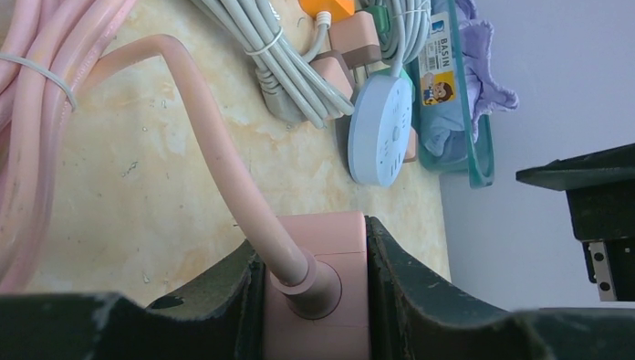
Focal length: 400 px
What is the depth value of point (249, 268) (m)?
I'd say 0.095m.
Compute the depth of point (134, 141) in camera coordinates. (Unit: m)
Approximately 0.188m.
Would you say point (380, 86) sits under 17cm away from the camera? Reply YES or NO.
NO.
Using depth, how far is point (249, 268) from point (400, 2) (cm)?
Looks like 37.3cm.
